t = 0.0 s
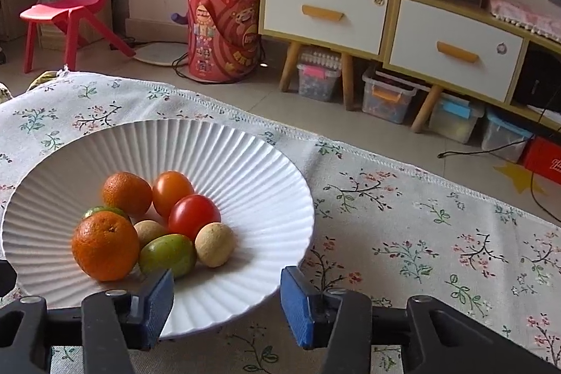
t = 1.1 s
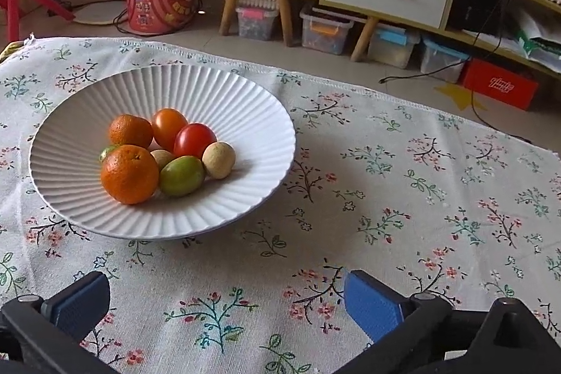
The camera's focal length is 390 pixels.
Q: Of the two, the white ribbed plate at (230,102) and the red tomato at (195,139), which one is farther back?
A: The white ribbed plate.
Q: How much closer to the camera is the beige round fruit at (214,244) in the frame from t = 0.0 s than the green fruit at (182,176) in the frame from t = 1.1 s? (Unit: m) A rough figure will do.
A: 0.05 m.
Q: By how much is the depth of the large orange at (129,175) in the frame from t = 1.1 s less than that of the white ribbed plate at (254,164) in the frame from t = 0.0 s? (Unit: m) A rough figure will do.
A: 0.05 m.
